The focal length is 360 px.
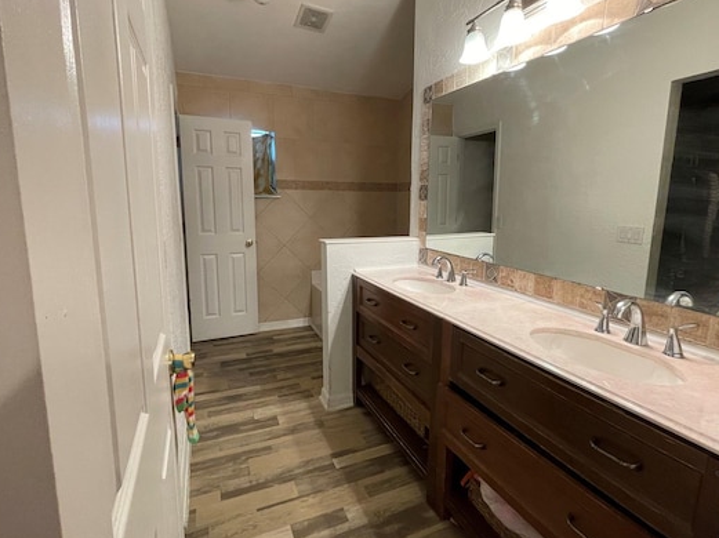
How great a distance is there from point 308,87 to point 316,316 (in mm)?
2121

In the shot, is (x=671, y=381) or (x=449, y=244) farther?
(x=449, y=244)

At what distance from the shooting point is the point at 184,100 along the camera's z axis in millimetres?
2887

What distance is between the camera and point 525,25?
4.70 feet

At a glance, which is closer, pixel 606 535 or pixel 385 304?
pixel 606 535

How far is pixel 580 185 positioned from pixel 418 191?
3.38 feet

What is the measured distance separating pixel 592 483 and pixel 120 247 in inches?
43.0

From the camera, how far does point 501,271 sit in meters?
1.69

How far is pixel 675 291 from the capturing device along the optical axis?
1.08m

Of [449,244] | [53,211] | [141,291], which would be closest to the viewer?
[53,211]

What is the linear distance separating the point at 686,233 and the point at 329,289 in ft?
4.99

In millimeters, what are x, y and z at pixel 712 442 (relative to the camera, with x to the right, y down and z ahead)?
(634, 309, 661)

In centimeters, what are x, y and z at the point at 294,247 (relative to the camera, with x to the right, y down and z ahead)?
(-63, -21, 342)

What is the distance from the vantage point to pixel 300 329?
11.5 ft

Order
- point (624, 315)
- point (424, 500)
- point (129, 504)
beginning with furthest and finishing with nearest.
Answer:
point (424, 500) → point (624, 315) → point (129, 504)

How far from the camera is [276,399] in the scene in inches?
89.5

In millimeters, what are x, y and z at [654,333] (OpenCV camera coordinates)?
(915, 196, 1126)

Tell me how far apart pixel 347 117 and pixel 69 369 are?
3.51 metres

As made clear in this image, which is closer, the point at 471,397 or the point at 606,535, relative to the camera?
the point at 606,535

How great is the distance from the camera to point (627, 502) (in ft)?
2.62

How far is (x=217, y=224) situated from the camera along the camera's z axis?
302cm

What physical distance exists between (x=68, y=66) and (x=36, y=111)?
0.27ft

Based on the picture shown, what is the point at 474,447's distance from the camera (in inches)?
47.9
